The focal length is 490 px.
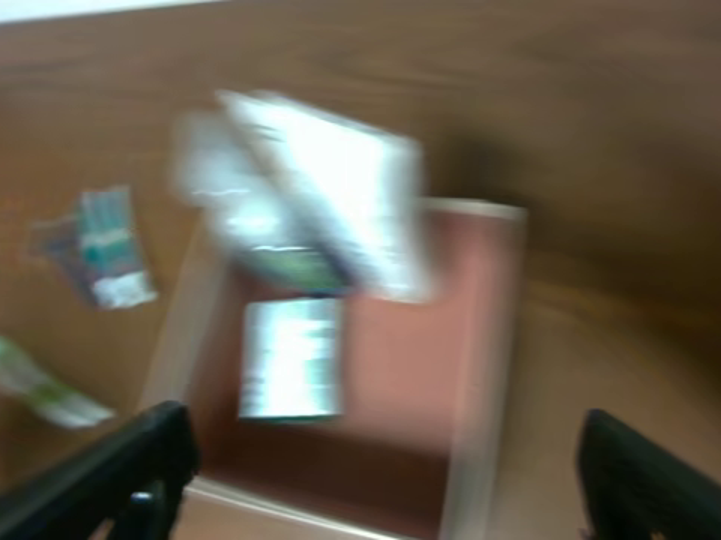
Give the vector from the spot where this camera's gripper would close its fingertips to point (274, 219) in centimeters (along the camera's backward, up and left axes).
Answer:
(-19.4, 6.4, 5.4)

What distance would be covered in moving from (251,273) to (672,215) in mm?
320

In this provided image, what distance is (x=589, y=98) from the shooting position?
39.4 centimetres

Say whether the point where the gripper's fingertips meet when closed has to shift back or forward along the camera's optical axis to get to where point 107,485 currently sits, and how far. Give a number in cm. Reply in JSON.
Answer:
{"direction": "back", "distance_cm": 2.5}

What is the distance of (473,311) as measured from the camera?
1.177ft

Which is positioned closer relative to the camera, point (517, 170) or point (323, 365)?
point (323, 365)

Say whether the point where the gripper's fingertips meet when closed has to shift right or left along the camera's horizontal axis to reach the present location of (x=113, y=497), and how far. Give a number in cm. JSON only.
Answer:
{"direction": "left", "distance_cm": 3.9}

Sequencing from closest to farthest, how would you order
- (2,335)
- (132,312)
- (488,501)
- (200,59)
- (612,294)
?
(488,501), (612,294), (132,312), (2,335), (200,59)

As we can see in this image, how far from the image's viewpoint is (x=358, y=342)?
0.374m

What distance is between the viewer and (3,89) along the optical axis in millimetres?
616

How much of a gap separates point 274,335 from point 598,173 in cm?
27.8

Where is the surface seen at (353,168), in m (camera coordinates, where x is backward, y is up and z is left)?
(-0.207, 0.043, 0.003)

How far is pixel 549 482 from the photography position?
1.007 ft

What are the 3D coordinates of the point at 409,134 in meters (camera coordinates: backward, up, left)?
(-0.429, 0.120, -0.043)

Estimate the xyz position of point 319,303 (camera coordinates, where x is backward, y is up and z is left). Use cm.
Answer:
(-37.1, -2.6, 3.1)

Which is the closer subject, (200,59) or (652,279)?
(652,279)

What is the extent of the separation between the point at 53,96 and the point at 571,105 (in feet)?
1.887

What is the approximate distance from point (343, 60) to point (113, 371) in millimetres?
358

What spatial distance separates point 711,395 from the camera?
0.298 m

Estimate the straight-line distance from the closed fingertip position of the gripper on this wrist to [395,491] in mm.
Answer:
263

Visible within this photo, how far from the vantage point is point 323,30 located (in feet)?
1.646

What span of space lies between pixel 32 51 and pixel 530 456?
733 millimetres

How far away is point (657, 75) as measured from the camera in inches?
15.12

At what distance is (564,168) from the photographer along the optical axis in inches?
14.91

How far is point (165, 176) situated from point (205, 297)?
20.4 cm

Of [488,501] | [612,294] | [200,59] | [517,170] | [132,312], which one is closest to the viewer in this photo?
[488,501]

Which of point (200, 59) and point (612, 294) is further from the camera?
point (200, 59)
